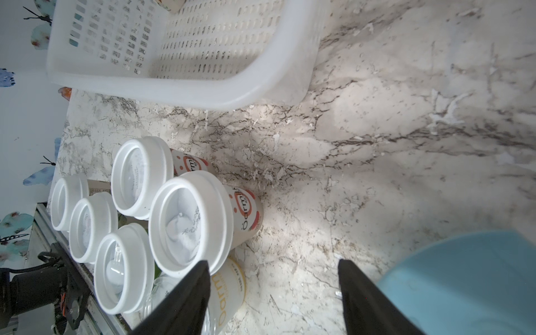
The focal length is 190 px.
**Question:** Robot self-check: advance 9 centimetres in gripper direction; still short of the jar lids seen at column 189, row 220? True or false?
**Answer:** false

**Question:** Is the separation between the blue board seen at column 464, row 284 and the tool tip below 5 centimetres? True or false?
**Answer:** false

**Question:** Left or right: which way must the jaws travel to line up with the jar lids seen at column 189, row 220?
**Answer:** left

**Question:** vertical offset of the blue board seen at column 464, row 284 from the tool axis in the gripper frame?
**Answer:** down: 2.1 centimetres

